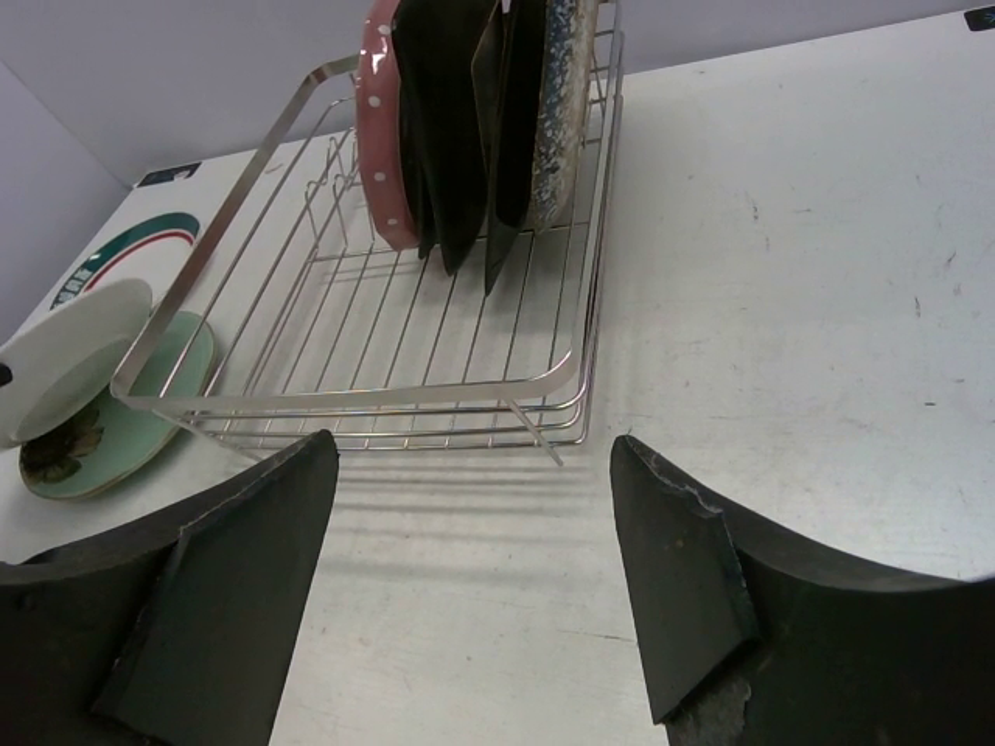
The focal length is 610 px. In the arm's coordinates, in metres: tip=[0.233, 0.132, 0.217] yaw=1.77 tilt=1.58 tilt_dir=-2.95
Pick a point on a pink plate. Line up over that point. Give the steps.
Pink plate: pixel (378, 81)
Where the gripper would land: (626, 666)
Gap right in the image ≈ -0.085 m
Gap up in the image ≈ 0.314 m
Image right, in the arm's axes = (cos(yaw), sin(yaw)) = (cos(1.77), sin(1.77)) = (-0.198, 0.980)
Image up, in the arm's axes = (-sin(yaw), cos(yaw)) = (-0.980, -0.198)
Move = gap right × image right + gap up × image up = -0.085 × (-0.198, 0.980) + 0.314 × (-0.980, -0.198) = (-0.291, -0.145) m
New position = tip + move = (0.233, 0.132) + (-0.291, -0.145) = (-0.058, -0.013) m
Length of the move = √((-0.291)² + (-0.145)²) = 0.325 m
Lined up already (within 0.02 m)? 0.325 ≥ 0.02, so no
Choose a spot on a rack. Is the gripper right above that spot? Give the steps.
Rack: pixel (347, 334)
Where the gripper would land: (626, 666)
Gap right in the image ≈ -0.198 m
Gap up in the image ≈ 0.276 m
Image right, in the arm's axes = (cos(yaw), sin(yaw)) = (cos(1.77), sin(1.77)) = (-0.198, 0.980)
Image up, in the arm's axes = (-sin(yaw), cos(yaw)) = (-0.980, -0.198)
Move = gap right × image right + gap up × image up = -0.198 × (-0.198, 0.980) + 0.276 × (-0.980, -0.198) = (-0.231, -0.249) m
New position = tip + move = (0.233, 0.132) + (-0.231, -0.249) = (0.002, -0.117) m
Length of the move = √((-0.231)² + (-0.249)²) = 0.340 m
Lined up (within 0.02 m)? 0.340 ≥ 0.02, so no
